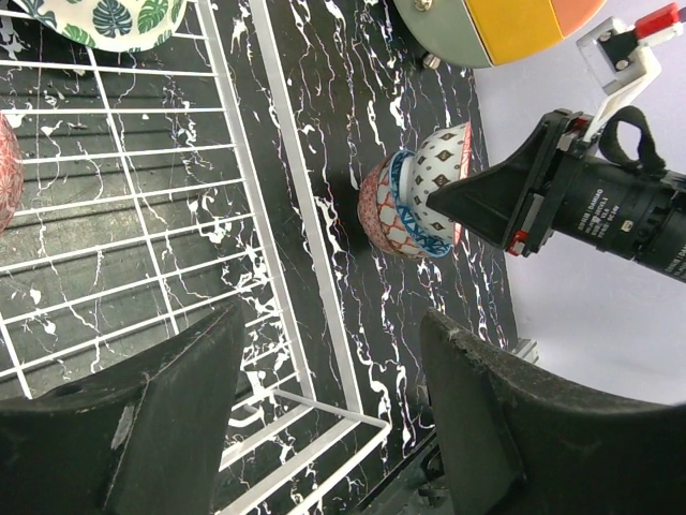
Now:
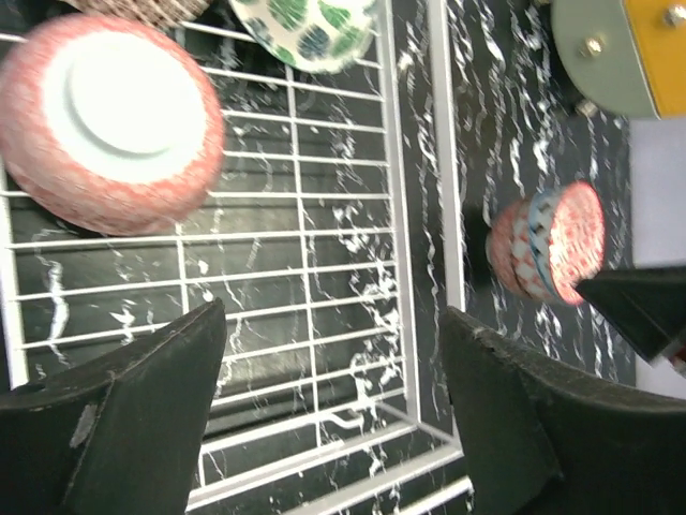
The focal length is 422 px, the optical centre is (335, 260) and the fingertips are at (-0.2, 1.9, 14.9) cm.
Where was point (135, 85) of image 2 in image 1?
out of view
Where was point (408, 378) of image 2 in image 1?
[297, 359]
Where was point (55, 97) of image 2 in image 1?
out of view
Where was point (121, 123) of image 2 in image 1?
out of view
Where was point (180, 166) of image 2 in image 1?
out of view
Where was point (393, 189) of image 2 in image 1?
[245, 171]
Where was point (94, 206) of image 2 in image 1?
out of view
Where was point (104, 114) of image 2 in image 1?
out of view
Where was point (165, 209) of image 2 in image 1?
out of view
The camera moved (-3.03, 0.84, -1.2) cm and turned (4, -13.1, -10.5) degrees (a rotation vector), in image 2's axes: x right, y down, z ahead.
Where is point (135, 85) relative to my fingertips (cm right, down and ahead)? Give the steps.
Same point in image 1: out of view, so can't triangulate
Depth by eye ≈ 18.8 cm
Right of the camera = (x - centre x) · depth / focal length = (135 - 335) · 18.8 / 422 = -8.9 cm
Down from the camera = (y - centre y) · depth / focal length = (85 - 260) · 18.8 / 422 = -7.8 cm
Offset = (right, down, depth) - fingertips = (-8.9, -7.8, 18.8) - (-0.2, 1.9, 14.9) = (-8.7, -9.7, 3.9) cm
Between the fingers? no
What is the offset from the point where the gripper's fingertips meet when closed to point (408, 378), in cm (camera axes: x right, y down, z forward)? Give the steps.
Same point in image 1: (297, 359)
Lens distortion: small
Without the rotation = (297, 359) rotated by (-4, 13.1, 10.5) degrees = (373, 391)
Parallax in x = 373 - 408 = -35 px
Pixels from centre = 373 - 335 = 38 px
Depth = (focal length · move right - pixels from centre · move ahead) / parallax = (422 · (-3.03) - 38 · (-1.2)) / (-35) = (-1278.66 - (-45.6)) / (-35) = -1233.06 / (-35) = 35.2 cm
Right of the camera = (x - centre x) · depth / focal length = (408 - 335) · 35.2 / 422 = 6.1 cm
Down from the camera = (y - centre y) · depth / focal length = (378 - 260) · 35.2 / 422 = 9.8 cm
Offset = (right, down, depth) - fingertips = (6.1, 9.8, 35.2) - (-0.2, 1.9, 14.9) = (6.3, 7.9, 20.3) cm
Between the fingers? no
